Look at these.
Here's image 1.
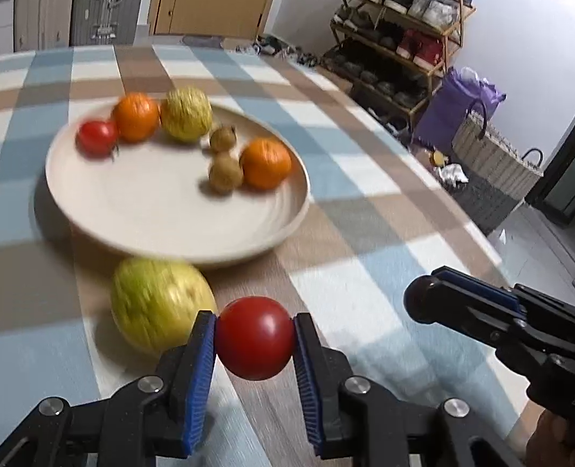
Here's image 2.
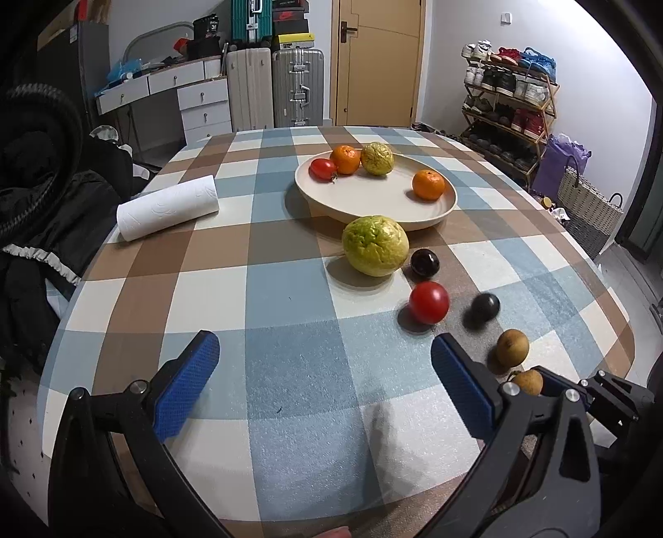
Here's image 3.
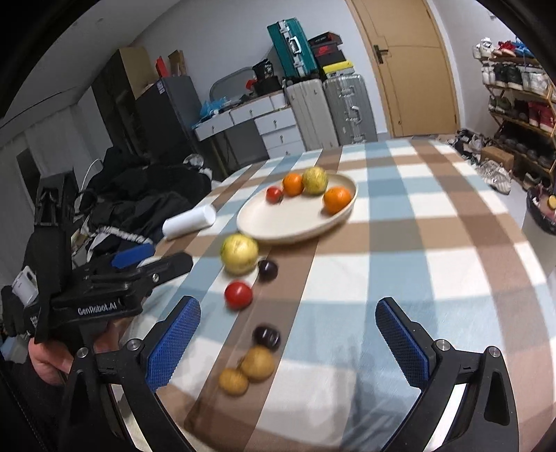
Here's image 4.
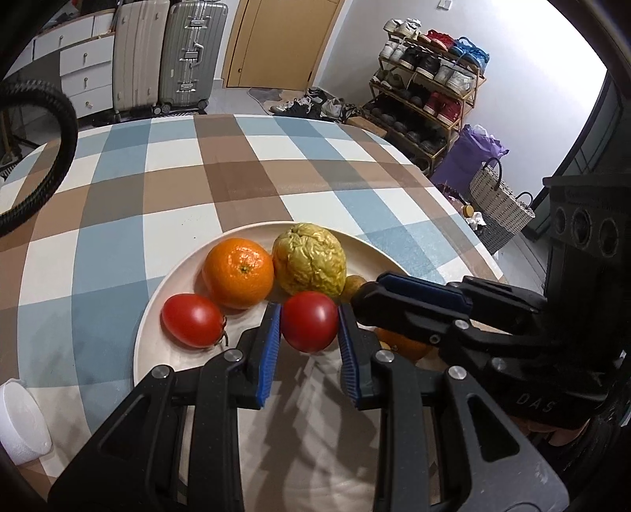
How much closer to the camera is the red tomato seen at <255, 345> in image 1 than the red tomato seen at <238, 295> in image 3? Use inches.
4.5 inches
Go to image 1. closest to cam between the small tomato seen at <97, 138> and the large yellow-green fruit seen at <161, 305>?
the large yellow-green fruit
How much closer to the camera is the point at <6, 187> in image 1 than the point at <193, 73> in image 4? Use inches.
36.7 inches
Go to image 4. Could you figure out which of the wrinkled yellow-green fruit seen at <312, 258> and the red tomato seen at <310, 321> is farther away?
the wrinkled yellow-green fruit
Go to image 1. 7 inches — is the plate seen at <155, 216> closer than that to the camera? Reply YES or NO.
NO
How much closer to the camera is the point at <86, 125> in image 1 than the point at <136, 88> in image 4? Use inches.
29.3 inches
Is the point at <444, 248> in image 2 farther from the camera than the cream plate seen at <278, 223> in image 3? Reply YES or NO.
NO
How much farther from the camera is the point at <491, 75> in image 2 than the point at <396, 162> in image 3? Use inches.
29.5 inches
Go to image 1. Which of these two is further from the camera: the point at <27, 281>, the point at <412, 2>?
the point at <412, 2>
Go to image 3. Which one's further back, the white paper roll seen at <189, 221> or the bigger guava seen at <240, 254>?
the white paper roll
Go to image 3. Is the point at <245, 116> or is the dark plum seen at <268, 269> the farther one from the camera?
the point at <245, 116>
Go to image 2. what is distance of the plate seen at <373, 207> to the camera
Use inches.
around 12.7 inches
